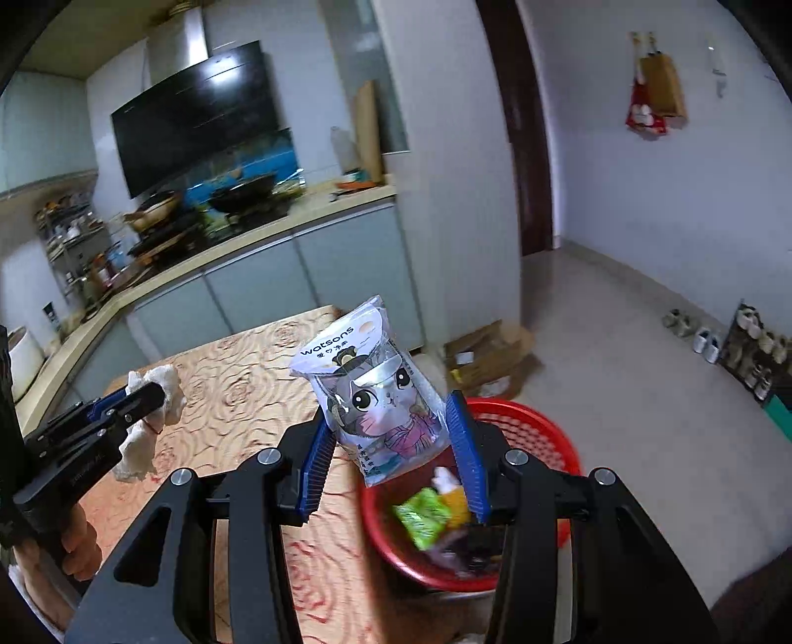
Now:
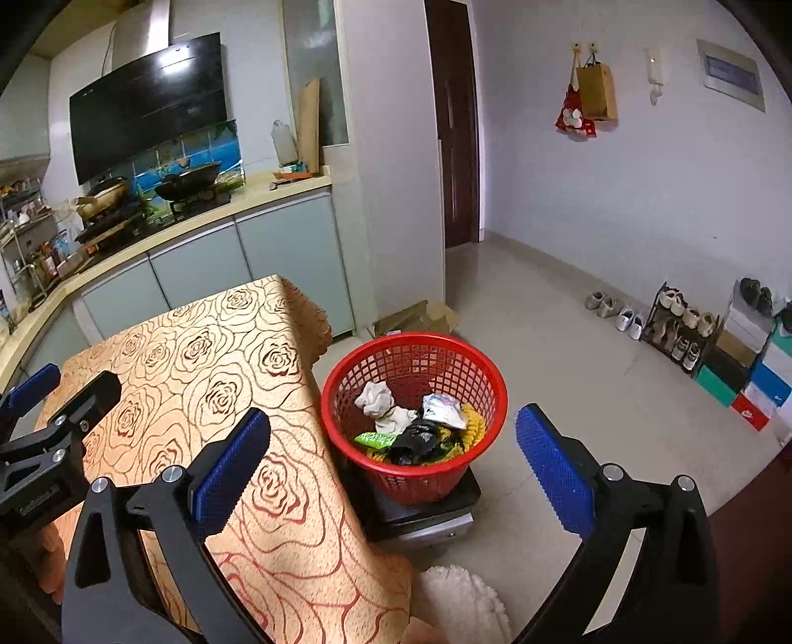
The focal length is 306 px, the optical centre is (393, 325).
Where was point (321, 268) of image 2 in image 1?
[388, 283]
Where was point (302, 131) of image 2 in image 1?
[361, 137]
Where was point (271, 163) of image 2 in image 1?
[332, 171]
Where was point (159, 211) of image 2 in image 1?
[216, 223]
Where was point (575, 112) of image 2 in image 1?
[644, 108]
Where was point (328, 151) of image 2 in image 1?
[389, 158]
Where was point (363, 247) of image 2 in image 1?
[432, 264]
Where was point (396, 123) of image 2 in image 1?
[460, 126]
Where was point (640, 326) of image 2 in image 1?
[716, 348]
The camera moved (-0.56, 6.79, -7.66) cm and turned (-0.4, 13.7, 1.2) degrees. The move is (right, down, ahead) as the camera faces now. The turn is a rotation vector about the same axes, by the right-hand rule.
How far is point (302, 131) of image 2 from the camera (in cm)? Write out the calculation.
In image 1: (361, 137)
Lens distortion: too large to triangulate
Estimated depth ≈ 104.6 cm
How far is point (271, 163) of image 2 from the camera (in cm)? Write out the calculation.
In image 1: (332, 171)
Lens distortion: too large to triangulate
Estimated depth ≈ 136.0 cm
